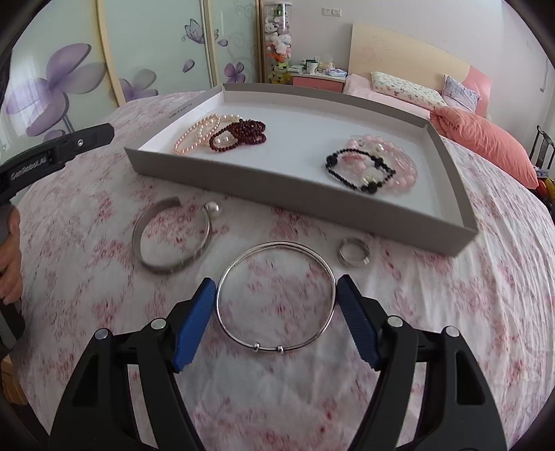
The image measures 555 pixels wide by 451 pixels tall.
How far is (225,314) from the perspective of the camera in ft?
0.370

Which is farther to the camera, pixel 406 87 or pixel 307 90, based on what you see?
pixel 406 87

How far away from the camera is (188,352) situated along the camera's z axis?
70 millimetres

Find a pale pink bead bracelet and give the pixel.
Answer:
[399,160]

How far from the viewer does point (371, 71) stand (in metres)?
1.426

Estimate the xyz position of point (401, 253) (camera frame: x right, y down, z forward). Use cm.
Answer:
(8.9, 2.0, 13.4)

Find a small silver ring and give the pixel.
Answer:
(354, 252)

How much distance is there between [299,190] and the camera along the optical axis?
0.446 ft

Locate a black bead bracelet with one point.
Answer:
[359, 170]

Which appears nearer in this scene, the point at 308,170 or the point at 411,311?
the point at 411,311

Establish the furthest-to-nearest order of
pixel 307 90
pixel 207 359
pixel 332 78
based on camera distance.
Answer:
pixel 332 78 → pixel 307 90 → pixel 207 359

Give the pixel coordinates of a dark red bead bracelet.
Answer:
(239, 135)

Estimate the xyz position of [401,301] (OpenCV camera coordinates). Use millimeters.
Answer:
(79, 48, 113)

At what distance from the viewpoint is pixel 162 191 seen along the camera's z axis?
177 mm

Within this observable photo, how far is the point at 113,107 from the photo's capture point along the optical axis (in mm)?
629

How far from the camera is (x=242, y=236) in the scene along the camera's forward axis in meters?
0.146

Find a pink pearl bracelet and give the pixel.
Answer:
[196,134]

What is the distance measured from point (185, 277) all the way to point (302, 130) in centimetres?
20.2

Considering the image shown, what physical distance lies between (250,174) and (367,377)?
0.472ft

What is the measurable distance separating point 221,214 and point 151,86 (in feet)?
3.820

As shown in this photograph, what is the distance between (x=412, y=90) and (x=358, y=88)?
0.465 m

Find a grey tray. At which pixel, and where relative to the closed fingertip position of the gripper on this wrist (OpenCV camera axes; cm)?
(298, 203), offset (1.4, -5.1, 1.7)

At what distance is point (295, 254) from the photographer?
0.136 metres
